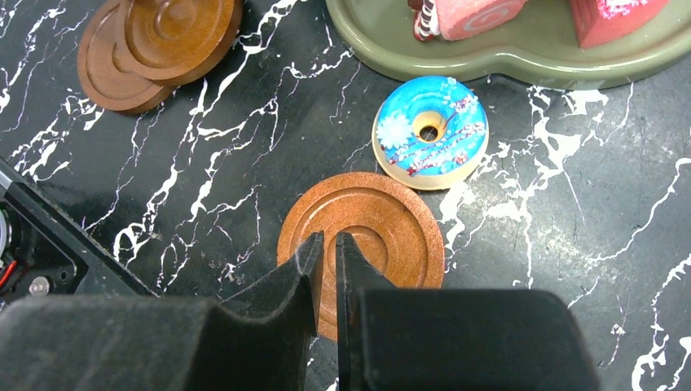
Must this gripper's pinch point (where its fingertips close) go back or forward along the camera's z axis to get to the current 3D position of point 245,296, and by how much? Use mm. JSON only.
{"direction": "back", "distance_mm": 67}

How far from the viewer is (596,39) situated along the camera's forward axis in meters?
0.203

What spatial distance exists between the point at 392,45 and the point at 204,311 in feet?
0.778

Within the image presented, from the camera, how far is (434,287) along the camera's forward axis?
21.5cm

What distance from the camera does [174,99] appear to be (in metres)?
0.290

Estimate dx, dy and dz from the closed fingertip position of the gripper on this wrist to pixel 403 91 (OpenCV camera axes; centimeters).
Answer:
(4.2, -8.2, 6.1)

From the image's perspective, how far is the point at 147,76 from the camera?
286mm

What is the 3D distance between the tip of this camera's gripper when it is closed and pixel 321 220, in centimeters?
8.8

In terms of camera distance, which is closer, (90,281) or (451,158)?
(451,158)

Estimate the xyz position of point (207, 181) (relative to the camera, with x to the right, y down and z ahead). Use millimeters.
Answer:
(-107, -14, 273)

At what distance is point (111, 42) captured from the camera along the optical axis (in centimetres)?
30.4

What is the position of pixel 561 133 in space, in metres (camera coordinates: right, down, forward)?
(0.131, -0.040, 0.213)

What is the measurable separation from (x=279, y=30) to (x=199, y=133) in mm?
103

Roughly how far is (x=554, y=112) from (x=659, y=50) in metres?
0.059

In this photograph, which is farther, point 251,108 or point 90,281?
point 90,281

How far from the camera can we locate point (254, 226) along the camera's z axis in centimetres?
25.8

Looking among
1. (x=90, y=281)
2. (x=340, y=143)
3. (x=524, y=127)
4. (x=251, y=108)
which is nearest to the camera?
(x=524, y=127)

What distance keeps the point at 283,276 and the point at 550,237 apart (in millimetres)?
179

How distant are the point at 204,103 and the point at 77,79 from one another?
0.470 ft

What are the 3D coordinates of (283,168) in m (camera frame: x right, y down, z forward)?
(-0.046, -0.022, 0.258)

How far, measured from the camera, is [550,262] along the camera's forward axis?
0.207 meters

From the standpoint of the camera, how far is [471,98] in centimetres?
19.9

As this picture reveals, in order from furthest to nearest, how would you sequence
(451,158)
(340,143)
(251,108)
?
(251,108) → (340,143) → (451,158)

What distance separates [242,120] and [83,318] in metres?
0.256

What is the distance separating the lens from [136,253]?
0.282 m

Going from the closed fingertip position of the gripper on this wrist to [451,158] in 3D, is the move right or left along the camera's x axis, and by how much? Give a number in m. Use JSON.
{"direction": "right", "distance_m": 0.066}
